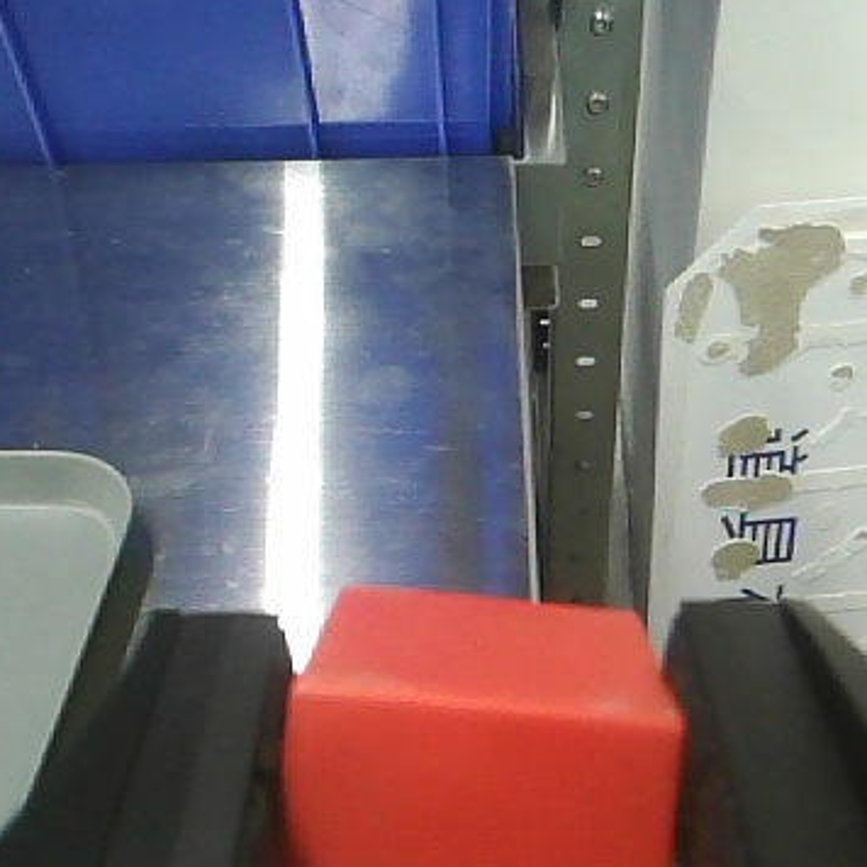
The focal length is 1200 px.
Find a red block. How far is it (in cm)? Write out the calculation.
Location: (485, 780)
Edges: (284, 784), (675, 801)
Apparent size = √((675 - 284)² + (801 - 784)²) = 391 px
Actual size ≈ 3.1 cm
Distance from the camera = focal length × actual size / apparent size = 1200 × 3.1 / 391 = 9.5 cm
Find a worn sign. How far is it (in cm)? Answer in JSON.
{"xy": [865, 424], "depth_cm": 97.0}
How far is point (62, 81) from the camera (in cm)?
59.3
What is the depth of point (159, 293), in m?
0.517
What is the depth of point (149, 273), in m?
0.529
